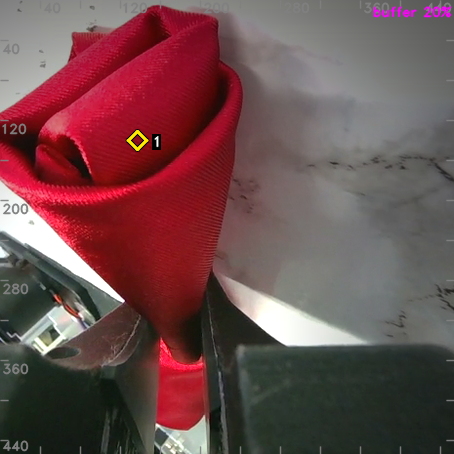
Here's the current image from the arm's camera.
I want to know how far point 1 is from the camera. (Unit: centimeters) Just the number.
6.6
